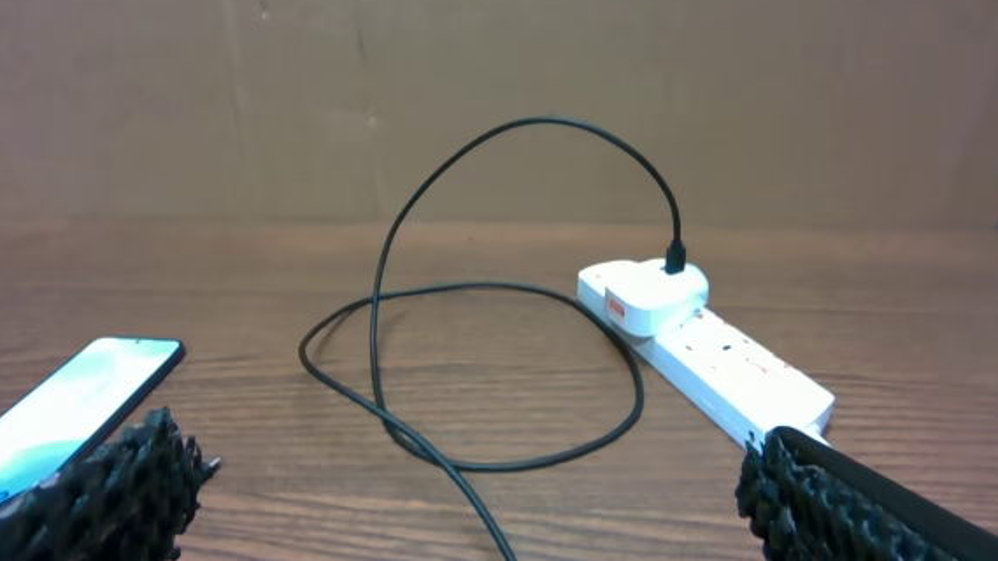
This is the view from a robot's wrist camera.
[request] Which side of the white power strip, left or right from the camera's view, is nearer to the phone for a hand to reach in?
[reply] left
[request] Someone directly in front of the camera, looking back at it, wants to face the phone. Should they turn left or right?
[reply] right
